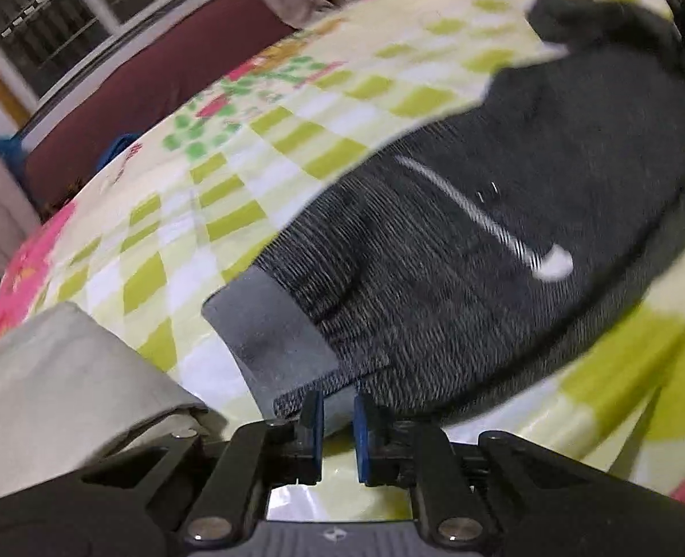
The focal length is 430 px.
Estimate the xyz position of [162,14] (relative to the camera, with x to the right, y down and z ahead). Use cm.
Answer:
(-91.2, -137.7, 175.6)

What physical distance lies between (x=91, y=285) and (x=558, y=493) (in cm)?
48.2

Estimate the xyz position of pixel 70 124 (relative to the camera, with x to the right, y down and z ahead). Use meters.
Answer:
(-1.379, -0.808, 1.763)

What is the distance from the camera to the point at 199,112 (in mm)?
894

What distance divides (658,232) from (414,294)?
0.409ft

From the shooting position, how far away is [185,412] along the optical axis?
20.5 centimetres

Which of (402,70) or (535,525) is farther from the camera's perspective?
(402,70)

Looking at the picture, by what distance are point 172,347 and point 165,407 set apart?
0.302 feet

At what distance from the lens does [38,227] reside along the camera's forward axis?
1793 mm

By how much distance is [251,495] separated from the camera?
0.07m

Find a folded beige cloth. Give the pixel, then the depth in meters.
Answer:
(39,392), 0.219 meters

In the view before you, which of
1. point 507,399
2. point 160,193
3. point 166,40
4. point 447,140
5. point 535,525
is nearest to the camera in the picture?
point 535,525

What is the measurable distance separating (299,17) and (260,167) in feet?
5.98

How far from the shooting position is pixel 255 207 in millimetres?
381

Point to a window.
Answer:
[62, 3]

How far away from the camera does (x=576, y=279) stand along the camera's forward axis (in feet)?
0.53

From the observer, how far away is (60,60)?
5.950 feet

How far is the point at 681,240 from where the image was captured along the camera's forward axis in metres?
0.15

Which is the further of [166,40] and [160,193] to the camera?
[166,40]
